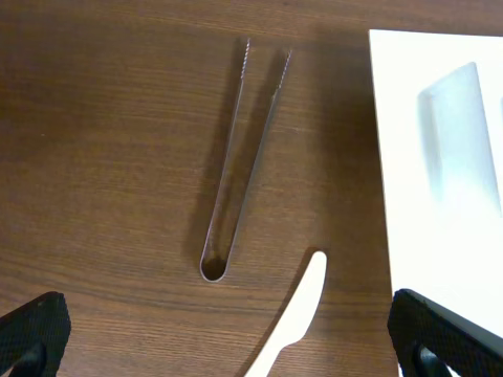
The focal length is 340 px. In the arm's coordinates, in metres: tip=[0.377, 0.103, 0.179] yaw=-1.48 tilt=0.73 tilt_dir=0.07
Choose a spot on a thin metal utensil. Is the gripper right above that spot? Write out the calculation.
Thin metal utensil: pixel (213, 263)
Where the gripper would land: (224, 293)
Gap right in the picture ≈ -0.010 m
Gap up in the picture ≈ 0.024 m
Picture right, in the arm's axes = (cos(yaw), sin(yaw)) = (cos(-1.48), sin(-1.48)) = (0.091, -0.996)
Picture up, in the arm's axes = (-sin(yaw), cos(yaw)) = (0.996, 0.091)
Move = gap right × picture right + gap up × picture up = -0.010 × (0.091, -0.996) + 0.024 × (0.996, 0.091) = (0.023, 0.012) m
Target = tip + move = (0.377, 0.103) + (0.023, 0.012) = (0.400, 0.115) m
Distance to move = √(0.023² + 0.012²) = 0.026 m
Lined up (within 0.02 m)? 0.026 ≥ 0.02, so no
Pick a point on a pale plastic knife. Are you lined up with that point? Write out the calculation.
Pale plastic knife: pixel (291, 326)
Where the gripper would land: (224, 293)
Gap right in the picture ≈ 0.054 m
Gap up in the picture ≈ -0.024 m
Picture right, in the arm's axes = (cos(yaw), sin(yaw)) = (cos(-1.48), sin(-1.48)) = (0.091, -0.996)
Picture up, in the arm's axes = (-sin(yaw), cos(yaw)) = (0.996, 0.091)
Move = gap right × picture right + gap up × picture up = 0.054 × (0.091, -0.996) + (-0.024) × (0.996, 0.091) = (-0.019, -0.056) m
Target = tip + move = (0.377, 0.103) + (-0.019, -0.056) = (0.358, 0.047) m
Distance to move = √((-0.019)² + (-0.056)²) = 0.059 m
Lined up (within 0.02 m)? 0.059 ≥ 0.02, so no
